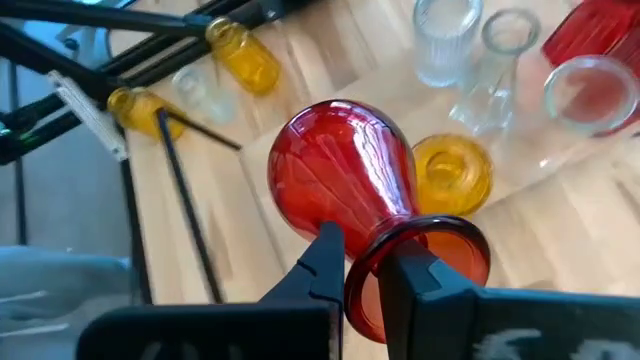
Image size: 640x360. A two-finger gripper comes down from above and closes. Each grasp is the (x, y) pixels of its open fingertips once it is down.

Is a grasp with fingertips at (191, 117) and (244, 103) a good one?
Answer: No

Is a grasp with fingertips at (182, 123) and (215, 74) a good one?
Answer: No

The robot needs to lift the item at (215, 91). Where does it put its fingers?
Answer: [[176, 110], [218, 67]]

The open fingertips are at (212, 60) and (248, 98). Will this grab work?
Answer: No

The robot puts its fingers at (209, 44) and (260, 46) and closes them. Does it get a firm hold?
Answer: Yes

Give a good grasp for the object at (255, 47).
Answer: [[217, 76], [256, 21]]

